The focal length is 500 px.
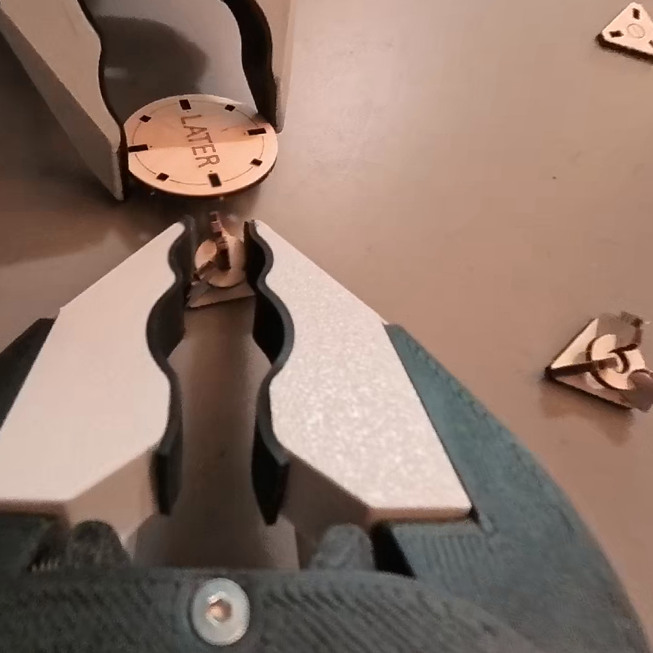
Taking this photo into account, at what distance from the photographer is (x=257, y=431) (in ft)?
0.255

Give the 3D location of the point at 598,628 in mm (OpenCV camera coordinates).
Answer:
(27, 31, 64)

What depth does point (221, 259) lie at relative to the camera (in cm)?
14.5

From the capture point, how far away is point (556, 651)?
6.1 cm

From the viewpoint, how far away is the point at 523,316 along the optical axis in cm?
18.9

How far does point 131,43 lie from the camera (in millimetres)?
165

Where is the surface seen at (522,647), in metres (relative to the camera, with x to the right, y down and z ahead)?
(0.017, 0.030, 0.057)

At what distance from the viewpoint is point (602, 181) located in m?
0.212

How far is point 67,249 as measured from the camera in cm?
14.4

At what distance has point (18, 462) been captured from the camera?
2.49 inches

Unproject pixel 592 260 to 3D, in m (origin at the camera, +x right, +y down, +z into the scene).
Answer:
(0.091, -0.027, 0.202)

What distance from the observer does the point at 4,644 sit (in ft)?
0.150
